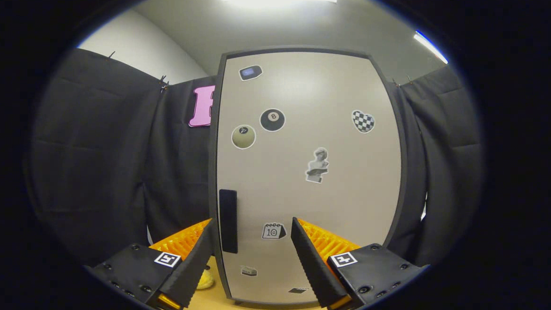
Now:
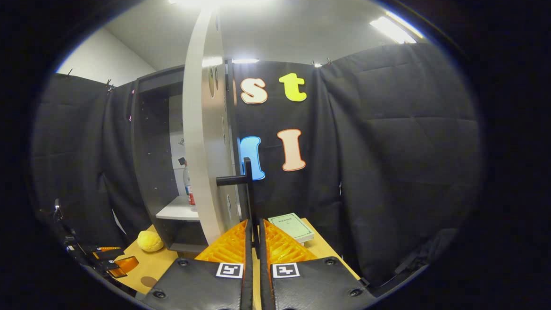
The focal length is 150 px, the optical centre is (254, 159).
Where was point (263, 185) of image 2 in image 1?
hidden
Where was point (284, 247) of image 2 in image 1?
on the gripper
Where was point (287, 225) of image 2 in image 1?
hidden
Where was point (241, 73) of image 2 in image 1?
hidden
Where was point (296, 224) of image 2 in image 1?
hidden
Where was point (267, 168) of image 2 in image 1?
hidden
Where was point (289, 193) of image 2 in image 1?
hidden
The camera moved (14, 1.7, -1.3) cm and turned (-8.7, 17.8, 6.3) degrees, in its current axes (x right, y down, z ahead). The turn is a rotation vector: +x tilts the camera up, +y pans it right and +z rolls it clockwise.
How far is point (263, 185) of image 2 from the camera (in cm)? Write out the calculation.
In image 1: hidden, so can't triangulate
Estimated depth ≈ 94.2 cm
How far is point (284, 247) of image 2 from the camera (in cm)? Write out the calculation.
In image 1: it moves with the camera, so can't triangulate
Estimated depth ≈ 8.0 cm
